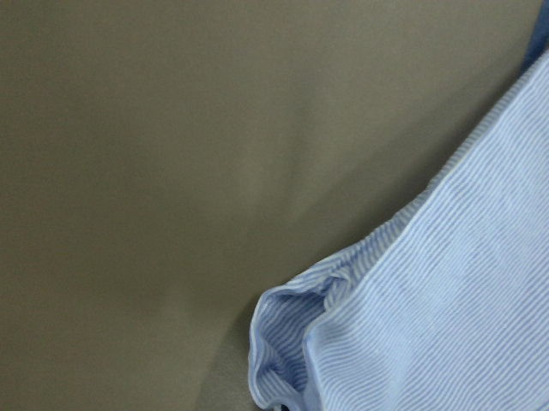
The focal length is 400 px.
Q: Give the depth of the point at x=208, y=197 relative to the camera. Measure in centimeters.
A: 15.8 cm
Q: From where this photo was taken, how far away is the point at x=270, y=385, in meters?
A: 0.159 m
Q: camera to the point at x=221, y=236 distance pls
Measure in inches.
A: 6.3 in
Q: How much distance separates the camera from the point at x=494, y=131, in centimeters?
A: 16.7 cm
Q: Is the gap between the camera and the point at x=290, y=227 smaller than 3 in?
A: No
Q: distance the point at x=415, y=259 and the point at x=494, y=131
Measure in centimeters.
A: 6.4 cm
